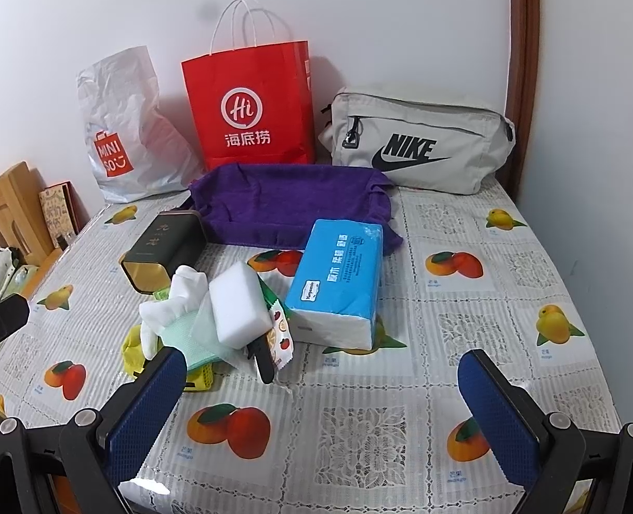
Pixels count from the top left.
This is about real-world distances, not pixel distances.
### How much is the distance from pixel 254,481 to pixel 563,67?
820 mm.

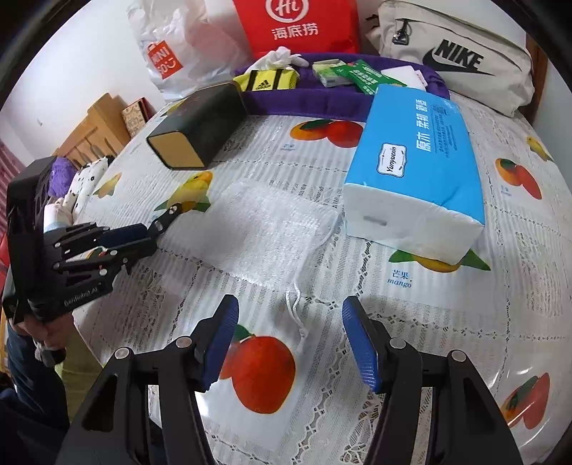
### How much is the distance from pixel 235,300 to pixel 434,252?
129 mm.

